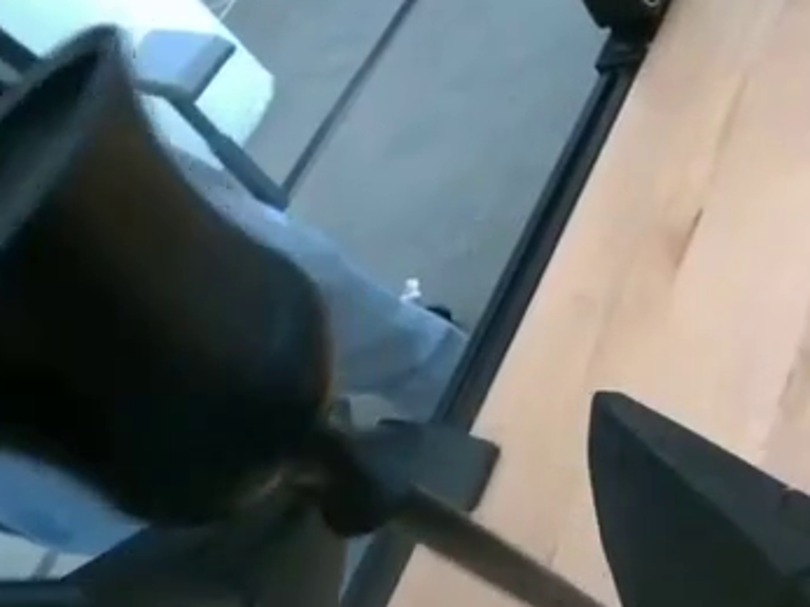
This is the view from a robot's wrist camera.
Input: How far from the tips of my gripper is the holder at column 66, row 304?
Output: About 7.2 centimetres.
